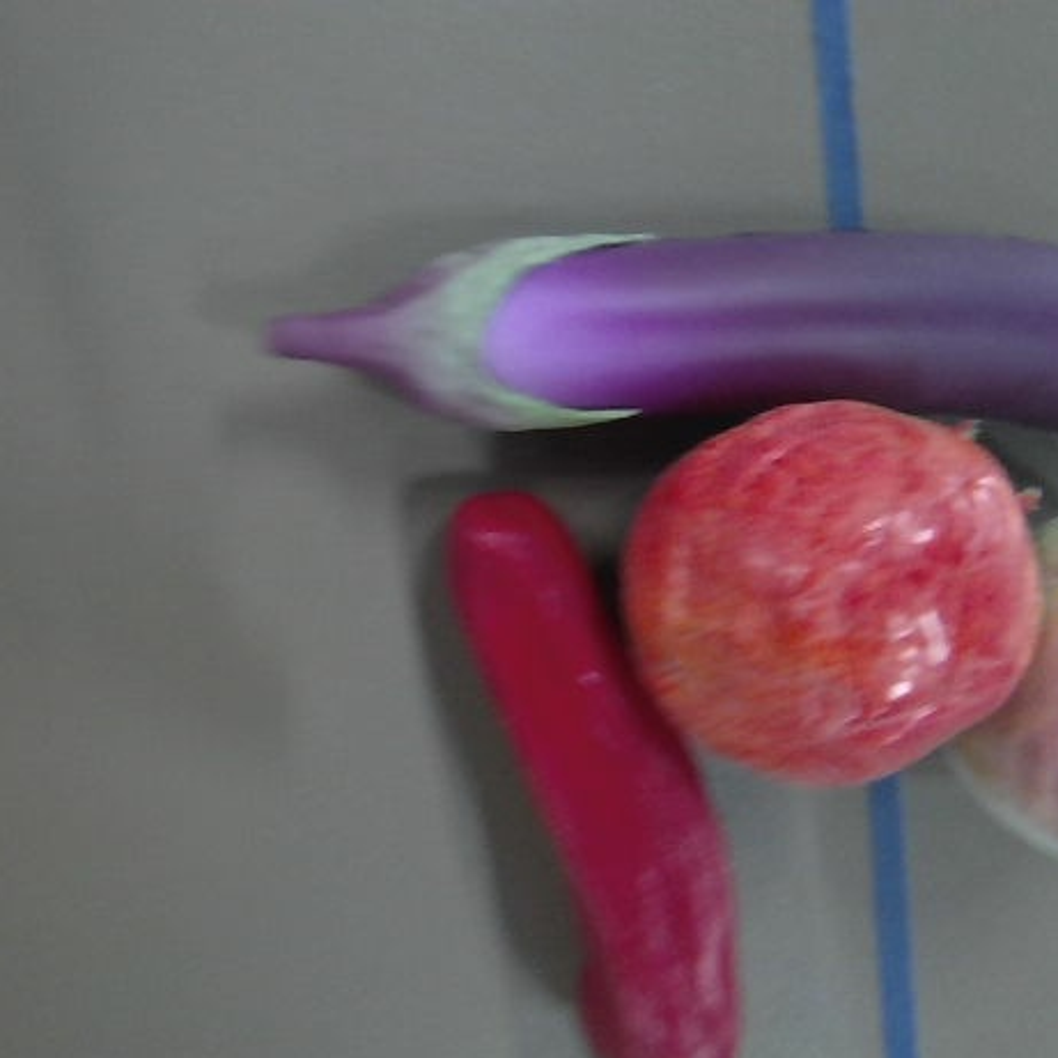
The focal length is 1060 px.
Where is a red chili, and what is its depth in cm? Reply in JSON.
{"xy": [613, 779], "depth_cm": 23.0}
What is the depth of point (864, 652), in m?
0.196
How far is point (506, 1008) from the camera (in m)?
0.264
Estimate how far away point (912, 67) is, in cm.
25.9
